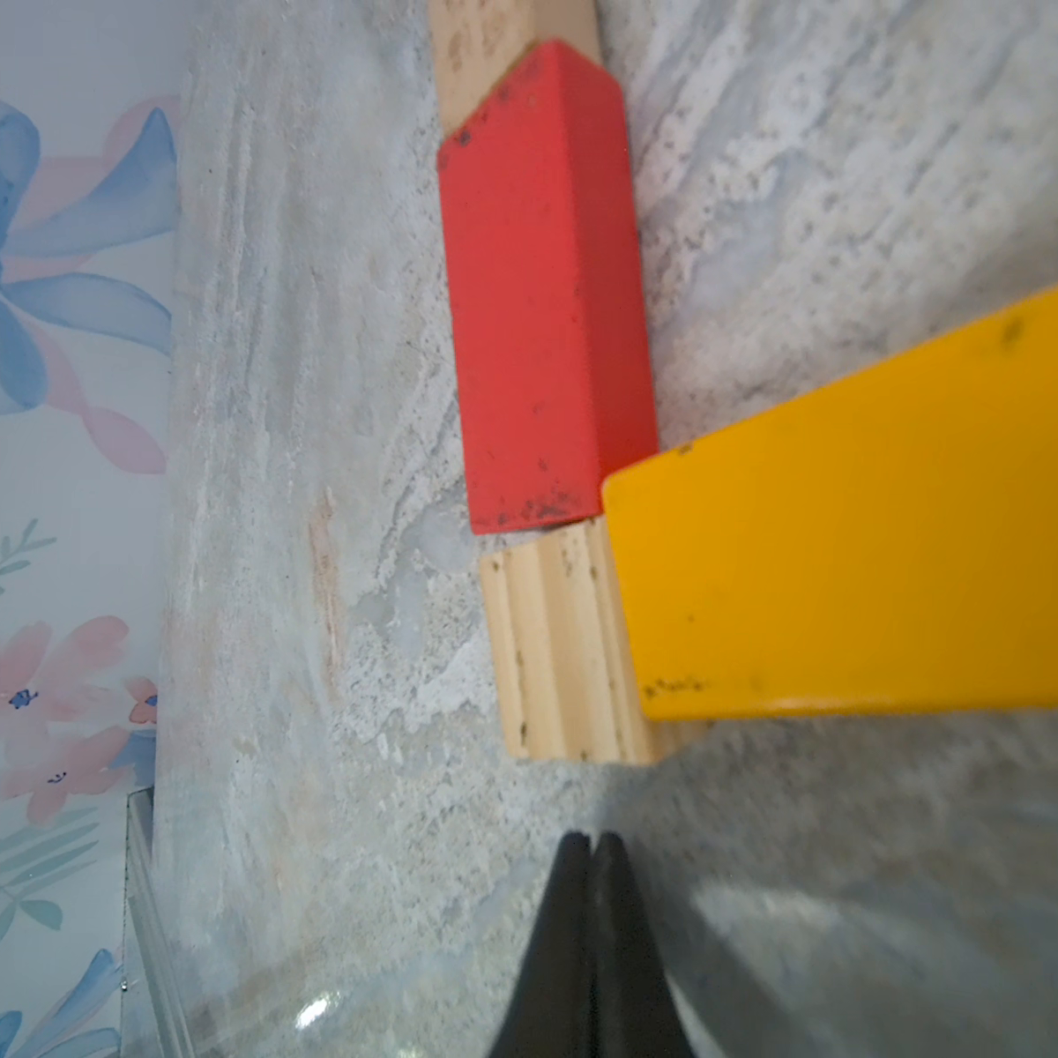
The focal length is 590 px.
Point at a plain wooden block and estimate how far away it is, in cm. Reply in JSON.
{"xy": [550, 582], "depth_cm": 8.3}
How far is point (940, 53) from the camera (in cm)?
6.0
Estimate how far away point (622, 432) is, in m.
0.078
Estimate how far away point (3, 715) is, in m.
0.354
